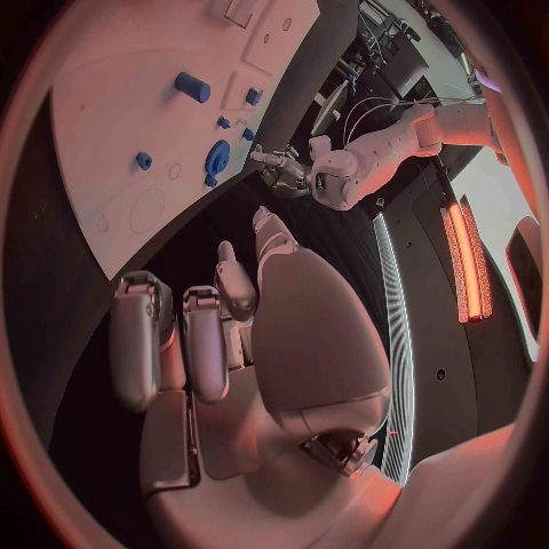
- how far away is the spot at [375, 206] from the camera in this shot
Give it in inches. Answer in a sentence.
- The range from the camera to the spot at [375, 206] is 91.6 in.
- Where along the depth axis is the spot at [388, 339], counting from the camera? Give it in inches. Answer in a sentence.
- From where the picture was taken, the spot at [388, 339] is about 46.3 in away.
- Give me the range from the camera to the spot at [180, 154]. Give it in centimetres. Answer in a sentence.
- From the viewpoint of this photo, the spot at [180, 154] is 17.3 cm away.
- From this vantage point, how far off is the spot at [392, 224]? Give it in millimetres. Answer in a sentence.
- From where the picture was taken, the spot at [392, 224] is about 1882 mm away.
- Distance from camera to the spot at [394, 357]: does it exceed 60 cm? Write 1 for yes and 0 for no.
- 1
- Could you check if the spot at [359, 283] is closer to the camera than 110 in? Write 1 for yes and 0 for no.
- 1
